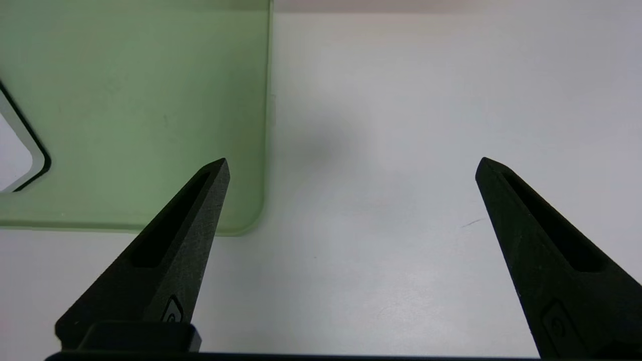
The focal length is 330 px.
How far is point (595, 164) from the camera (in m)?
0.31
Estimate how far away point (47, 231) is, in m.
0.33
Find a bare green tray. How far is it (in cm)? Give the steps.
Position in the image: (134, 75)
Edge pixels: (24, 117), (267, 117)
Apparent span = 267 − 24 = 243 px
Actual span ≈ 25.1 cm
Distance from the camera = focal length × actual span ÷ apparent span = 330 × 25.1 ÷ 243 = 34.1 cm
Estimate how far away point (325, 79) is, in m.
0.32
